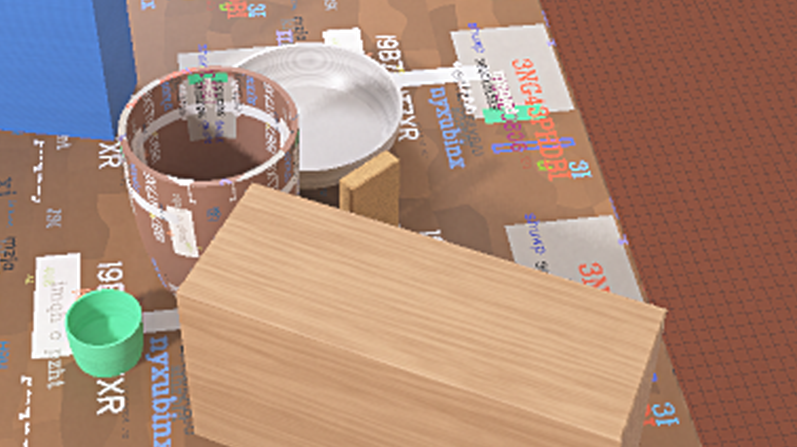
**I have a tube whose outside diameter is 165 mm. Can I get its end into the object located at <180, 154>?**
nope

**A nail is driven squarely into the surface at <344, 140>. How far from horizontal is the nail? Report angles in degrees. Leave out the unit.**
90

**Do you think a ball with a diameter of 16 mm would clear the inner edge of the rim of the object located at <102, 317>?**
yep

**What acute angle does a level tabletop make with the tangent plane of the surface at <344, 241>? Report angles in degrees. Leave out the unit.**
0

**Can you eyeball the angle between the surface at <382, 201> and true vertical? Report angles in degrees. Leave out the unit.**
0

